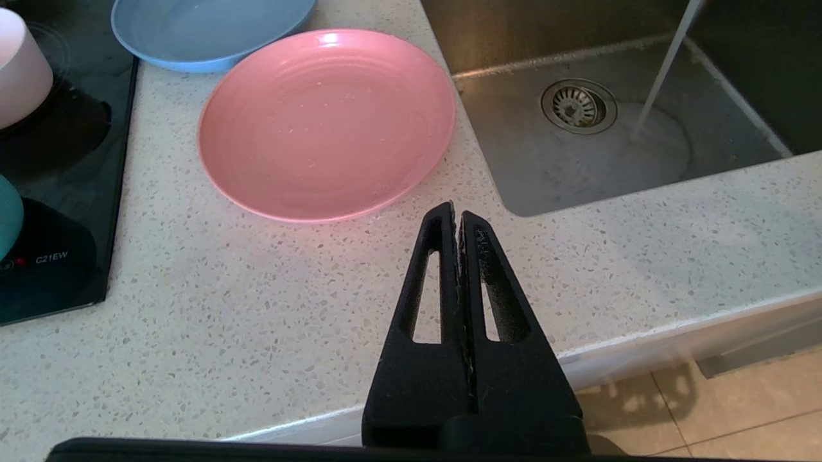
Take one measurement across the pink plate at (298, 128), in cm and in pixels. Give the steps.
Physical size ~ 20.7 cm
Edges: (198, 143), (455, 107)
Apparent size = sqrt((455 - 198)**2 + (143 - 107)**2) = 260 px
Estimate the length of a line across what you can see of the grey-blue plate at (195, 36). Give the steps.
Physical size ~ 16.7 cm
Edges: (115, 36), (285, 36)
Apparent size = 285 - 115 = 170 px
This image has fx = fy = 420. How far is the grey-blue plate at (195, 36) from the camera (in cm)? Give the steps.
Depth = focal length * physical size / apparent size = 420 * 16.7 / 170 = 41.3 cm
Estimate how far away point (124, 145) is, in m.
0.365
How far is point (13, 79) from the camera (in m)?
0.358
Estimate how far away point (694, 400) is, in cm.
93.4
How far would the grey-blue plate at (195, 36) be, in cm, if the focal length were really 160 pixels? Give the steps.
Depth = focal length * physical size / apparent size = 160 * 16.7 / 170 = 15.7 cm
